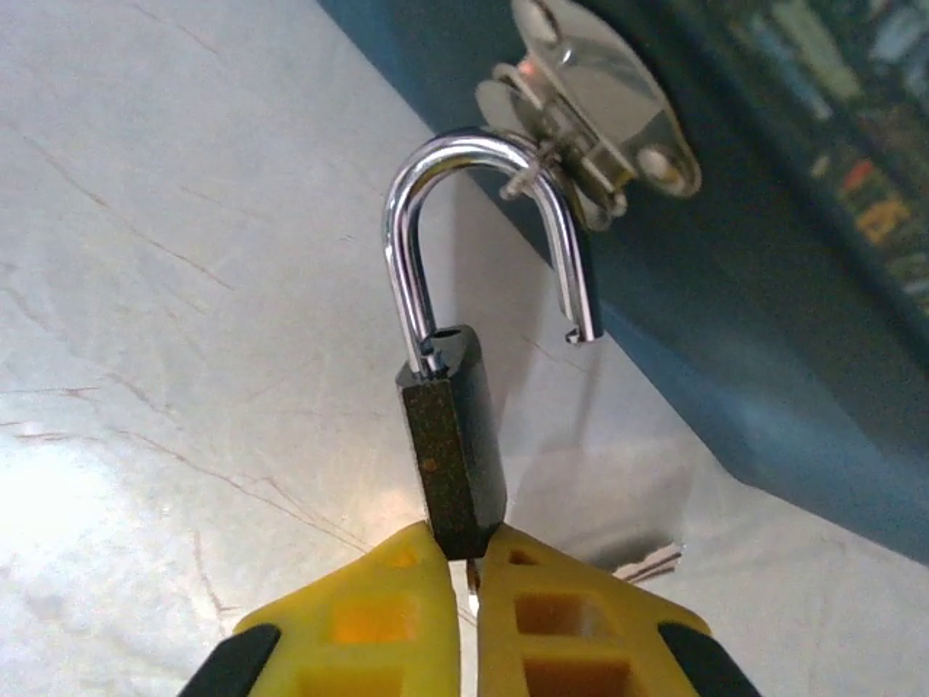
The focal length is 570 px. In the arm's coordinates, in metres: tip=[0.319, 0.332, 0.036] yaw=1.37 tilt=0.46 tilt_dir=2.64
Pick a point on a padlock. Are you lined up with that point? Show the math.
Padlock: pixel (455, 459)
Where the gripper would land: (450, 523)
Error right in the image ≈ -0.003 m
Error up in the image ≈ 0.020 m
Image right, in the arm's axes = (cos(yaw), sin(yaw)) = (cos(1.37), sin(1.37)) = (0.199, 0.980)
Image up, in the arm's axes = (-sin(yaw), cos(yaw)) = (-0.980, 0.199)
Move = error right · image right + error up · image up = -0.003 · (0.199, 0.980) + 0.020 · (-0.980, 0.199) = (-0.020, 0.001) m
New position = tip + move = (0.319, 0.332) + (-0.020, 0.001) = (0.299, 0.333) m
Distance to move = √((-0.020)² + 0.001²) = 0.02002 m
Lined up (within 0.02 m)? 0.02002 ≥ 0.02, so no
